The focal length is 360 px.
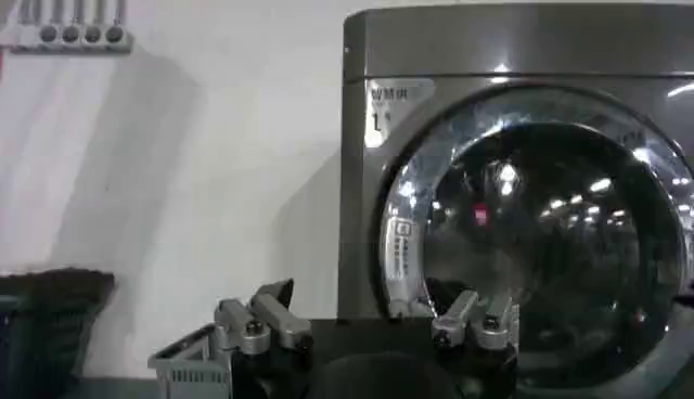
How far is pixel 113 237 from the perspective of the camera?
139.1 centimetres

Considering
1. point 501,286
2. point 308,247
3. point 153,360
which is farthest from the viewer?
point 308,247

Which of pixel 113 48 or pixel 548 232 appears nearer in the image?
pixel 548 232

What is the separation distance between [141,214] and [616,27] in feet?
5.071

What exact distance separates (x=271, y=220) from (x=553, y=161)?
39.32 inches

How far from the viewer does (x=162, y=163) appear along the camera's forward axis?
55.46 inches

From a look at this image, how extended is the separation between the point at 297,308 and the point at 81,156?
1.053 meters

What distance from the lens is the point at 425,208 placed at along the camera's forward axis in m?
0.588

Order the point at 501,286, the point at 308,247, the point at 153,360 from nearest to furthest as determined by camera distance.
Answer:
1. the point at 501,286
2. the point at 153,360
3. the point at 308,247

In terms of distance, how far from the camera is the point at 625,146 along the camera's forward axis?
0.598 meters

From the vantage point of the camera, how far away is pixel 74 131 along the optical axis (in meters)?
1.425

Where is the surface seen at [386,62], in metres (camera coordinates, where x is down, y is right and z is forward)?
(-0.258, 0.070, 0.650)

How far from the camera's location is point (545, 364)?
586mm

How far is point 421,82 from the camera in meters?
0.643

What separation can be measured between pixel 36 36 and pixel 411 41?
1.550 meters

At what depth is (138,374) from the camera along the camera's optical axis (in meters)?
1.347

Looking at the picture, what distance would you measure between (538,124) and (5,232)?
186.2cm

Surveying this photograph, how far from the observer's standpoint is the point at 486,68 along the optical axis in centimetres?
64.9

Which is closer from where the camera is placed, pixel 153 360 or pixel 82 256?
pixel 153 360

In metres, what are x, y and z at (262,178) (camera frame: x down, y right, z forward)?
(-0.100, -0.330, 1.390)

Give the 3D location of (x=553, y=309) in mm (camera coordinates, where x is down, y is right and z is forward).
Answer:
(188, 366, 633)

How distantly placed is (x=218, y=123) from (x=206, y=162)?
16.2cm

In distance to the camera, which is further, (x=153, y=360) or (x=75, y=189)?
(x=75, y=189)
